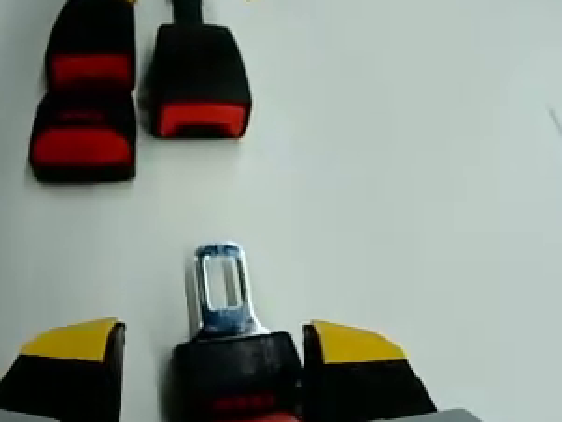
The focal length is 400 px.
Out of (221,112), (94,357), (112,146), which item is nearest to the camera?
(94,357)

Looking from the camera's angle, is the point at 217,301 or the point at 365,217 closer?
the point at 217,301

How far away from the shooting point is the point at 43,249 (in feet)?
0.526

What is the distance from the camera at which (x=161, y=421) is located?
0.486 feet

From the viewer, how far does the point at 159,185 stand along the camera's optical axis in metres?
0.192

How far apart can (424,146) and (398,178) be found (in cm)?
3.9

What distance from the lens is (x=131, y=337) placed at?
15.9 cm

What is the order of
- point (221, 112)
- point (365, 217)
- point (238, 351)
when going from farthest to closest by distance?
point (365, 217) → point (221, 112) → point (238, 351)

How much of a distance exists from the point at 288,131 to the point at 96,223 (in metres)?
0.120

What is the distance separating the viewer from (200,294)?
0.524ft

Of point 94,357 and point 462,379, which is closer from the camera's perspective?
point 94,357

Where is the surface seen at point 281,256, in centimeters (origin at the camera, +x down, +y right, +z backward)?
(2.3, 0.0, -19.6)

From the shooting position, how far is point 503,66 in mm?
351

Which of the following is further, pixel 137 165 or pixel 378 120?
pixel 378 120

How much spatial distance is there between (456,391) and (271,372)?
0.124m

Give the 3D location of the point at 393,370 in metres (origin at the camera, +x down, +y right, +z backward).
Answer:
(0.040, 0.029, -0.090)

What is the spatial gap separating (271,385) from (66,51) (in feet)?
0.607

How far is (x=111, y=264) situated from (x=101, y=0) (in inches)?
6.22

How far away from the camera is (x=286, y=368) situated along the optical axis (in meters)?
0.141

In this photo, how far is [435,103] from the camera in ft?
0.929

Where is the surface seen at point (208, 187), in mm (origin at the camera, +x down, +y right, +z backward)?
(-12, -37, -200)

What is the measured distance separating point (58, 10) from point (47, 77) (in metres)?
0.091

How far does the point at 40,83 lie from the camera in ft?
0.637
